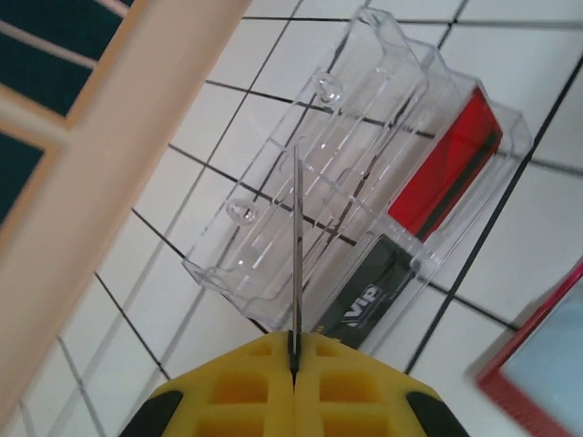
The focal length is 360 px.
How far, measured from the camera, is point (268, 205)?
1.131ft

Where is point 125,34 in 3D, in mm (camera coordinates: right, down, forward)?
(-196, -223, 426)

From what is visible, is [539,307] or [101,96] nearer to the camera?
[539,307]

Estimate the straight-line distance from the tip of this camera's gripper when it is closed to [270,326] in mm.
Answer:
210

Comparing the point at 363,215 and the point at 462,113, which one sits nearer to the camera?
the point at 462,113

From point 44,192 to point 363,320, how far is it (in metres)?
0.412

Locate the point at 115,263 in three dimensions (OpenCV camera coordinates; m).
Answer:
(-0.226, 0.056, 0.464)

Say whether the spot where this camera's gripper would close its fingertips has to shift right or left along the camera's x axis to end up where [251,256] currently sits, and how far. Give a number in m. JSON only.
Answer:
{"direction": "left", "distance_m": 0.037}

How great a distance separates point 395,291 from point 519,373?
0.079 meters

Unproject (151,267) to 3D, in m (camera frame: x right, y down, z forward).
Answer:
(-0.160, 0.054, 0.417)

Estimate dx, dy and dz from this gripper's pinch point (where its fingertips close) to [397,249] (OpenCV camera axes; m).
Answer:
(0.065, -0.016, 0.128)

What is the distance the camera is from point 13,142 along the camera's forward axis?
15.62 inches

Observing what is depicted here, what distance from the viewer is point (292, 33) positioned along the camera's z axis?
16.18 inches

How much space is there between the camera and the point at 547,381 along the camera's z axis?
181mm

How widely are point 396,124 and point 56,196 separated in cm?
40.8

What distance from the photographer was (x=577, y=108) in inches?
8.77

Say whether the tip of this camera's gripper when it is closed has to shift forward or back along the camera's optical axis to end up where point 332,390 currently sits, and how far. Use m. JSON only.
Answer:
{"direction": "back", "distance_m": 0.022}

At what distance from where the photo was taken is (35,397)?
1.534ft

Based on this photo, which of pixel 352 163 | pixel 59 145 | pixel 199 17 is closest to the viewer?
pixel 352 163

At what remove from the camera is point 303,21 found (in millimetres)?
406

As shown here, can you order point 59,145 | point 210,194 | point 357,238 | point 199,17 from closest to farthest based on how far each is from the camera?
point 357,238
point 210,194
point 59,145
point 199,17

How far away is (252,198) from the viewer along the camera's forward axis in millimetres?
359

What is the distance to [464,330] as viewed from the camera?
218 mm

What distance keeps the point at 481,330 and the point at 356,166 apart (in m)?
0.154

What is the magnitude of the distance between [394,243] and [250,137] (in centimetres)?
22.9

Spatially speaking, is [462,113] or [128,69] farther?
[128,69]

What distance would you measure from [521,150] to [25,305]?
572mm
